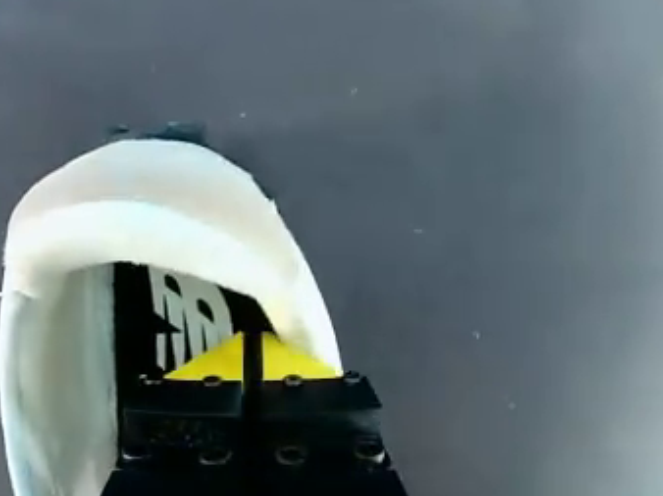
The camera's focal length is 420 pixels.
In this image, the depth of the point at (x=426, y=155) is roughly 20 centimetres.
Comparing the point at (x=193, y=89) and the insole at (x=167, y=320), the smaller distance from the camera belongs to the insole at (x=167, y=320).
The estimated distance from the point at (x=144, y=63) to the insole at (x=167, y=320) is 12 centimetres.
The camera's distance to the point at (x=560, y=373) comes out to 22 centimetres.
